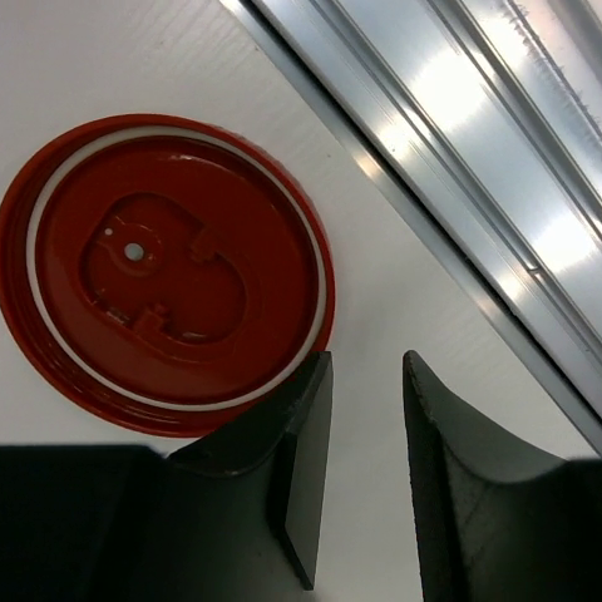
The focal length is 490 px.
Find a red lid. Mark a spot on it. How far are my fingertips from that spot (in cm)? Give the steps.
Where the fingertips would meet: at (364, 365), depth ~ 14.9 cm
Red lid: at (163, 269), depth ~ 17.7 cm
Forward = object depth - fingertip depth = 17.7 - 14.9 = 2.8 cm
Right of the fingertips ~ -7.2 cm
Down from the fingertips ~ -3.1 cm
Total distance = sqrt(forward**2 + right**2 + down**2) = sqrt(2.8**2 + (-7.2)**2 + (-3.1)**2) = 8.3 cm
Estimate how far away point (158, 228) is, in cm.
17.2
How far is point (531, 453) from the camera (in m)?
0.076
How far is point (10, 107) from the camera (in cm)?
16.2
